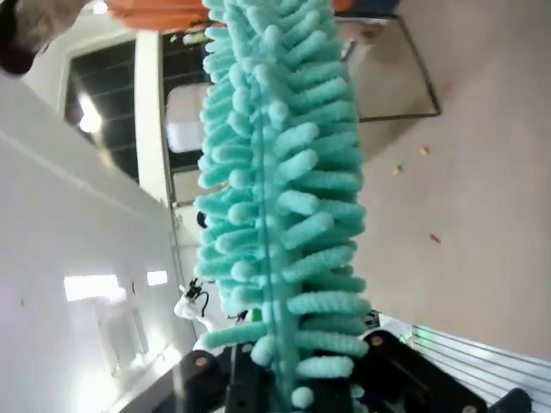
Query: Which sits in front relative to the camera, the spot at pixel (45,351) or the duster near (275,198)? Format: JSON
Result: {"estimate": "duster near (275,198)"}
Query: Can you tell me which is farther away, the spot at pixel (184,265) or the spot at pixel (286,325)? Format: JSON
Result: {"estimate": "spot at pixel (184,265)"}
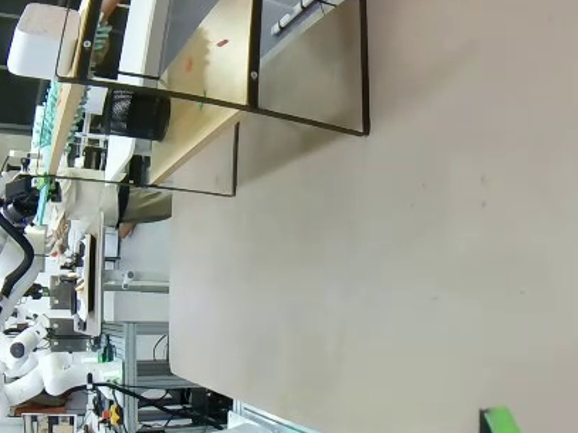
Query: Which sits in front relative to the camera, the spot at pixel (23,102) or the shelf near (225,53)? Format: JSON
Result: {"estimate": "shelf near (225,53)"}
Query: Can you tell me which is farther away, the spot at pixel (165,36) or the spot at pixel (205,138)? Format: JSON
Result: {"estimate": "spot at pixel (165,36)"}
